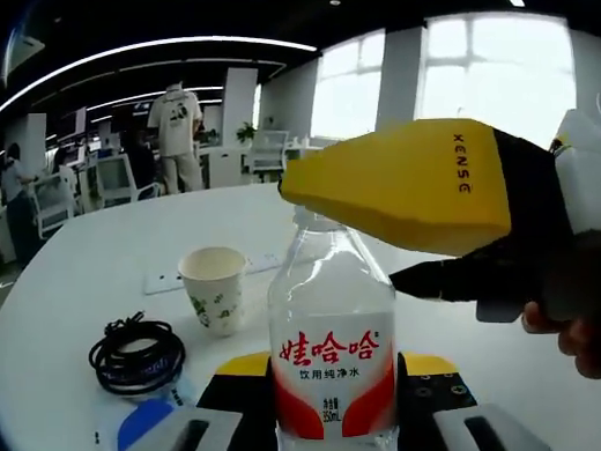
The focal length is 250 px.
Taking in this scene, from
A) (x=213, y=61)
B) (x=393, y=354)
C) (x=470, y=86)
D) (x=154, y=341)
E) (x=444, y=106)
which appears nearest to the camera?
(x=393, y=354)

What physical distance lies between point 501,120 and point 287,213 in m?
2.22

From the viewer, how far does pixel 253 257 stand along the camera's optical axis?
1.350ft

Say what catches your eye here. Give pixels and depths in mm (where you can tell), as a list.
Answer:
- tabletop (86, 278)
- bottle (332, 370): 71 mm
- cable coil (136, 354)
- cup (213, 289): 213 mm

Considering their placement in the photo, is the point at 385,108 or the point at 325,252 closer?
the point at 325,252

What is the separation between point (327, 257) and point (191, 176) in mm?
2675

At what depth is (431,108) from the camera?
2.17 m

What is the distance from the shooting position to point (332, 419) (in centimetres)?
6.4

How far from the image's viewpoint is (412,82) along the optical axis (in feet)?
7.30

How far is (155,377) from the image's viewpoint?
6.27 inches

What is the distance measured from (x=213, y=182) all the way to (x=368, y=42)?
295.0 cm

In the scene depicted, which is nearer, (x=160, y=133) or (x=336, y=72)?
(x=160, y=133)

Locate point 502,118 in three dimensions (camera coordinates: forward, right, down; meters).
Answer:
(1.486, 1.751, -1.043)

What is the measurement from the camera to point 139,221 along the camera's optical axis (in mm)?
562

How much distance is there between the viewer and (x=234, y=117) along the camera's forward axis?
16.438ft

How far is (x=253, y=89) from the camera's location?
4955mm

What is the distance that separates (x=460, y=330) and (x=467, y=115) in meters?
2.44

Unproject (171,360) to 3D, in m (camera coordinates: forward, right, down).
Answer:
(0.184, -0.128, 0.122)
